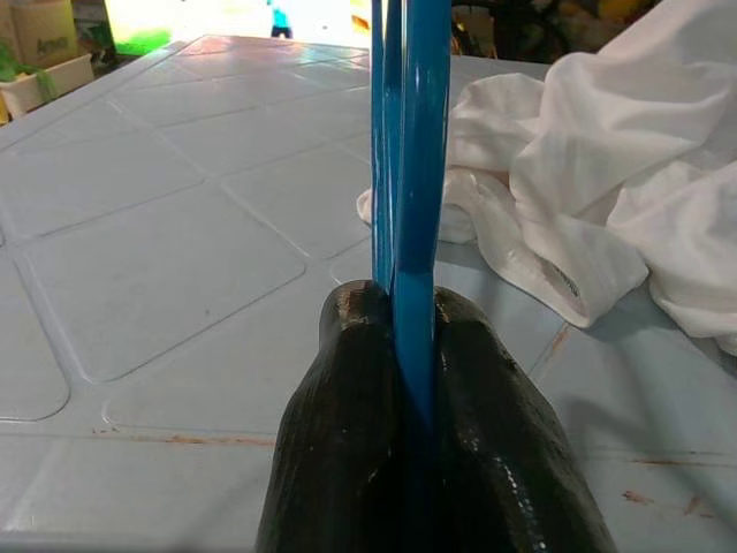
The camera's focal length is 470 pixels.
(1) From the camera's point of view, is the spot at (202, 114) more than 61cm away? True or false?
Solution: False
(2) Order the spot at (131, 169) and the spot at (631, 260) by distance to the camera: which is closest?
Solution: The spot at (631, 260)
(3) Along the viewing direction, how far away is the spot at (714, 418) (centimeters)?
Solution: About 16.6cm
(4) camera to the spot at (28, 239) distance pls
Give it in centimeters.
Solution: About 23.0cm
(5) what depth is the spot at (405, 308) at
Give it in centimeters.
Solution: About 7.3cm
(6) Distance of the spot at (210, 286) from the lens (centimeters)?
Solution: About 20.9cm
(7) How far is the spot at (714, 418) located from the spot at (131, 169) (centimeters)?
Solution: About 33.1cm
